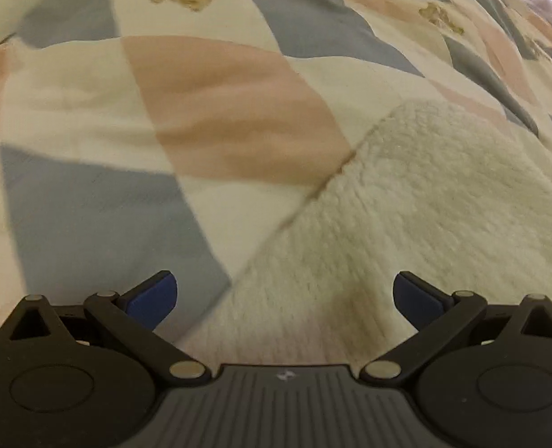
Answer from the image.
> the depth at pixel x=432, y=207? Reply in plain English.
Roughly 0.197 m from the viewpoint.
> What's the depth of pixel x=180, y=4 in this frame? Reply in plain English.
I'd estimate 0.243 m.
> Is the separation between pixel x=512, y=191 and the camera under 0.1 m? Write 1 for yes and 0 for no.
0
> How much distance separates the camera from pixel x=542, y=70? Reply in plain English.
That's 0.443 m.
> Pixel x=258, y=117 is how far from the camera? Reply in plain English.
Pixel x=258, y=117 sits about 0.237 m away.
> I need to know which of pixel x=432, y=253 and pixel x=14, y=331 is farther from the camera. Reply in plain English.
My answer is pixel x=432, y=253.
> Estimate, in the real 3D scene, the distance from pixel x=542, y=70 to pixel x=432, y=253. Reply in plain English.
0.581 m or so.
